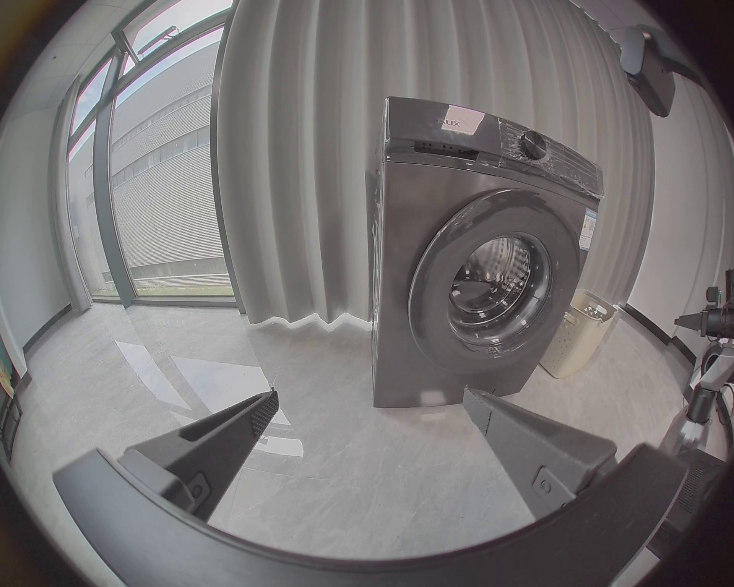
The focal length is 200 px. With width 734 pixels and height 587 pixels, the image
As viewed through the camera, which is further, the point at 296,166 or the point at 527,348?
the point at 296,166

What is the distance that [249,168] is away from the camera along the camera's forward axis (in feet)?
2.310

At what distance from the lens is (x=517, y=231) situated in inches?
13.51

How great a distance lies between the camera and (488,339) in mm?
483

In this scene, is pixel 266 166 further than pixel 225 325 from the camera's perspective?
No

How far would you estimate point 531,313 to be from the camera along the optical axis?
17.40 inches

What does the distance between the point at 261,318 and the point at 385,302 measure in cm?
88.2

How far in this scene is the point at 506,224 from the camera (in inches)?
13.40

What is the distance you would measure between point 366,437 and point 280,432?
0.277 meters

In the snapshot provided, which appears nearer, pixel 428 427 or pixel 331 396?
pixel 428 427

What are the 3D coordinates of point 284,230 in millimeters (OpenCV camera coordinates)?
(-368, -279, 834)

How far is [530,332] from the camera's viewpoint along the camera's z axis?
0.467m

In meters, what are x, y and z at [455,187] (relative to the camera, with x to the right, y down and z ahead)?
(0.160, -0.188, 0.310)

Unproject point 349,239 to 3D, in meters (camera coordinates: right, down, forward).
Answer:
(-0.077, -0.240, 0.871)

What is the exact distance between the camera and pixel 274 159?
68.1cm

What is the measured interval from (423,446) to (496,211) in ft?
2.146

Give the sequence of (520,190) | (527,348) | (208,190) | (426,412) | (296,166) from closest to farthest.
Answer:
(520,190) → (527,348) → (426,412) → (296,166) → (208,190)

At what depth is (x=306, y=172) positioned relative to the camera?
2.370 ft

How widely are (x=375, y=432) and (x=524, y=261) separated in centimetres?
66.3

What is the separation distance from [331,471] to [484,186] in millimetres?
773

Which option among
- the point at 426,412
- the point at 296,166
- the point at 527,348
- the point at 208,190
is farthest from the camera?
the point at 208,190

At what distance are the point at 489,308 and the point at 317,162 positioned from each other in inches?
32.16

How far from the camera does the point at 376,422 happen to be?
575 mm
